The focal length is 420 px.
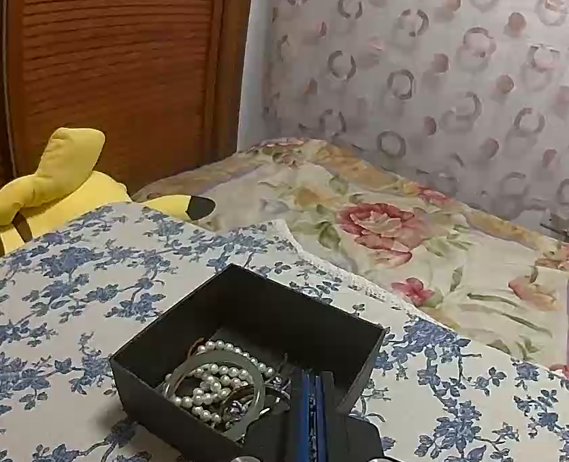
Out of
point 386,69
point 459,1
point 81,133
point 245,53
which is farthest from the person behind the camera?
point 245,53

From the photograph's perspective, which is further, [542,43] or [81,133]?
[542,43]

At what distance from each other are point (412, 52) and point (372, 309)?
1830 millimetres

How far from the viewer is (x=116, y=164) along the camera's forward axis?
109.4 centimetres

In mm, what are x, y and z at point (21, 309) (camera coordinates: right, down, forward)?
(-245, 64, 329)

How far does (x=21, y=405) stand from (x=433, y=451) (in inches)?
11.71

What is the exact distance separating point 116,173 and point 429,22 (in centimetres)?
155.4

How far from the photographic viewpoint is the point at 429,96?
6.197ft

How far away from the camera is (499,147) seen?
1.803 metres

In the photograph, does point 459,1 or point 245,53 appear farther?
point 245,53

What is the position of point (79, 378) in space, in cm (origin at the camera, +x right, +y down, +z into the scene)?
(-15.6, 10.5, 27.3)

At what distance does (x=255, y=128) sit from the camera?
243.8cm

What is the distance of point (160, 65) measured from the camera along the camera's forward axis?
1.103m

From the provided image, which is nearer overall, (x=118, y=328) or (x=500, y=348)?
(x=118, y=328)

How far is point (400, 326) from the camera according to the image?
0.357 m

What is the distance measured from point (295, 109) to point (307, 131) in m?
0.145

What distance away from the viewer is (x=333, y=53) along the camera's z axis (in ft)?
6.697

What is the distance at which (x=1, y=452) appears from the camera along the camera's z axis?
205mm

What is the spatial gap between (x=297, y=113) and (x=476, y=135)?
970 millimetres

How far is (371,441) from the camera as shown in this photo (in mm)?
84

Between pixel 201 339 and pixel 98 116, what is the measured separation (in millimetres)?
877

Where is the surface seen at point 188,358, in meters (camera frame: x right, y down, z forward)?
(-0.067, 0.087, 0.274)

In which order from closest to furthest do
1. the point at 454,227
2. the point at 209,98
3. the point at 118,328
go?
1. the point at 118,328
2. the point at 454,227
3. the point at 209,98
